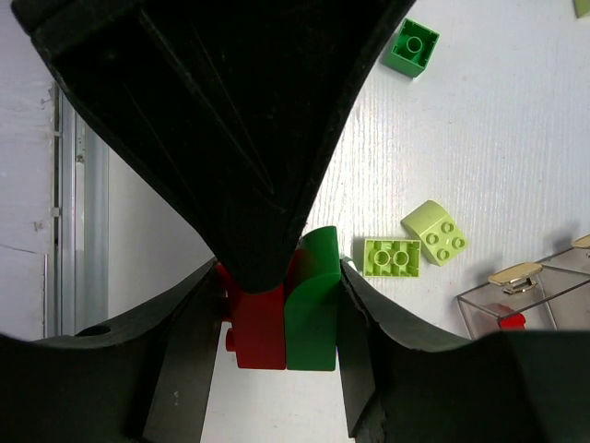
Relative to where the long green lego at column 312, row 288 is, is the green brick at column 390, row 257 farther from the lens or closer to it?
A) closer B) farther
B) farther

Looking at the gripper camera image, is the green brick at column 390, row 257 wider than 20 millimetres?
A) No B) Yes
B) Yes

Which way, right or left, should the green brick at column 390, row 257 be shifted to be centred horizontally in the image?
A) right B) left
B) left

